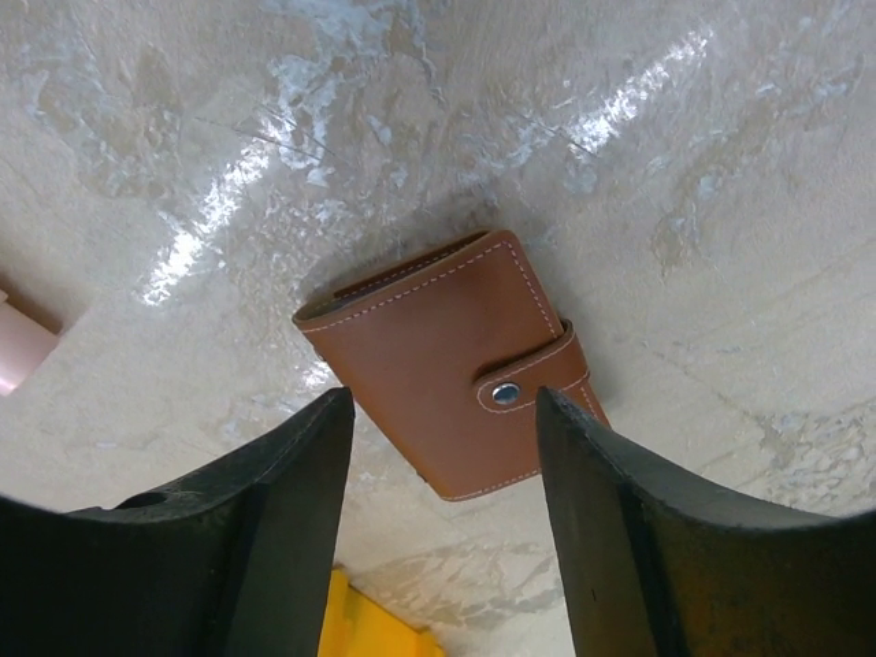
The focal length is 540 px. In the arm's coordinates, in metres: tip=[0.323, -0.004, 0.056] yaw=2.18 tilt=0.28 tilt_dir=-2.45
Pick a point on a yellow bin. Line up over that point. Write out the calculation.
Yellow bin: at (360, 628)
Going straight down, the gripper lands at: (446, 341)
Error right in the image ≈ -0.048 m
Error up in the image ≈ -0.196 m
Image right, in the arm's axes = (cos(yaw), sin(yaw)) = (cos(2.18), sin(2.18)) = (-0.572, 0.820)
Image up, in the arm's axes = (-sin(yaw), cos(yaw)) = (-0.820, -0.572)
Move = error right × image right + error up × image up = -0.048 × (-0.572, 0.820) + (-0.196) × (-0.820, -0.572) = (0.188, 0.073) m
New position = tip + move = (0.323, -0.004) + (0.188, 0.073) = (0.511, 0.069) m
Length of the move = √(0.188² + 0.073²) = 0.202 m
Lined up before moving (within 0.02 m)? 0.202 ≥ 0.02, so no
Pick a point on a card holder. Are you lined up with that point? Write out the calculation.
Card holder: at (445, 341)
Going straight down, the gripper lands at: (446, 341)
Error right in the image ≈ -0.001 m
Error up in the image ≈ 0.000 m
Image right, in the arm's axes = (cos(yaw), sin(yaw)) = (cos(2.18), sin(2.18)) = (-0.572, 0.820)
Image up, in the arm's axes = (-sin(yaw), cos(yaw)) = (-0.820, -0.572)
Move = error right × image right + error up × image up = -0.001 × (-0.572, 0.820) + 0.000 × (-0.820, -0.572) = (0.001, -0.001) m
New position = tip + move = (0.323, -0.004) + (0.001, -0.001) = (0.324, -0.005) m
Length of the move = √(0.001² + (-0.001)²) = 0.001 m
Lined up (within 0.02 m)? 0.001 < 0.02, so yes
